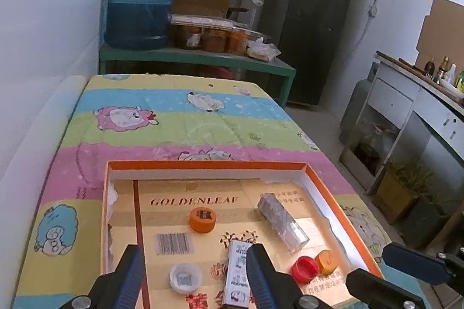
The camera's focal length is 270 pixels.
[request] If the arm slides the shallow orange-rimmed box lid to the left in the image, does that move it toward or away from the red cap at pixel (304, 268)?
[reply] Away from.
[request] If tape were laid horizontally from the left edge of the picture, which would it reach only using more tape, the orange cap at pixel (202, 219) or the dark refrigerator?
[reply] The dark refrigerator.
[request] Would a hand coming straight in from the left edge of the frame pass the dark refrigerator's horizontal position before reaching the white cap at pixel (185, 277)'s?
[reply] No.
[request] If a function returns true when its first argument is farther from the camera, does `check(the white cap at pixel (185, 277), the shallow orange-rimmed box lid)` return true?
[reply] No.
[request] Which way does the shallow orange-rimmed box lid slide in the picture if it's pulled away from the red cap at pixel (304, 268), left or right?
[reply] Left.
